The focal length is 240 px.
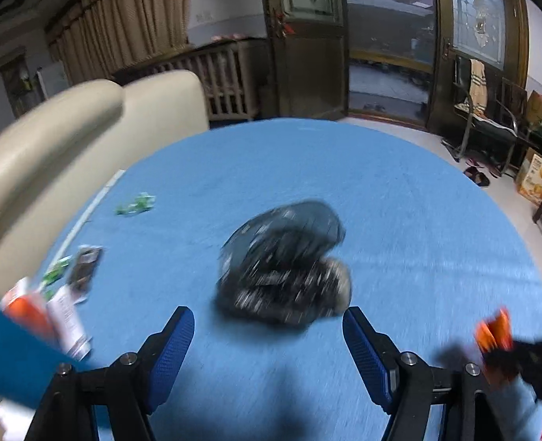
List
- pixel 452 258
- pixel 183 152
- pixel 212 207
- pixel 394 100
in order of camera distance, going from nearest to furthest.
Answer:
pixel 452 258 → pixel 212 207 → pixel 183 152 → pixel 394 100

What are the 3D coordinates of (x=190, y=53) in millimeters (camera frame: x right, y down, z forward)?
(-644, -1398, 1565)

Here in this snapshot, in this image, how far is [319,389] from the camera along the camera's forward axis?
0.164 metres

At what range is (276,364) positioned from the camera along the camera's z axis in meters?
0.184

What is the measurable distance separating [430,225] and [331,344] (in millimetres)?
223

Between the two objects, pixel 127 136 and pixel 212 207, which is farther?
pixel 127 136

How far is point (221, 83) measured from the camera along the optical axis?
1748mm

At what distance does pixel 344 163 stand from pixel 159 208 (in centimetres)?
32.4

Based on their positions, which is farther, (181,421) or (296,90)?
(296,90)

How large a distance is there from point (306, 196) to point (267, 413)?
0.280 metres

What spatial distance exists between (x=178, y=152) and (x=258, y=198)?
0.909 feet

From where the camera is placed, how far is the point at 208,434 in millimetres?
137

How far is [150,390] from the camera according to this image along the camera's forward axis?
55mm

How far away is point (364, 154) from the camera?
43.9 centimetres

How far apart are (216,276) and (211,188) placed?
0.175 metres

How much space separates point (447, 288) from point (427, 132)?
2.575m

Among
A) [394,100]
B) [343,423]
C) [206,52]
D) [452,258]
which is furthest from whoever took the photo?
[394,100]

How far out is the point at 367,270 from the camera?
9.78 inches

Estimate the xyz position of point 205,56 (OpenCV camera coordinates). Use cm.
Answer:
(-51.4, -133.5, 158.1)

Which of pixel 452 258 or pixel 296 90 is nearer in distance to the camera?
pixel 452 258

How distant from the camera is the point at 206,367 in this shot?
18.5cm

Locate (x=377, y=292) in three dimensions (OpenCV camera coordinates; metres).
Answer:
(0.111, 0.072, 0.227)

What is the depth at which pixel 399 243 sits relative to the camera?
0.892 ft
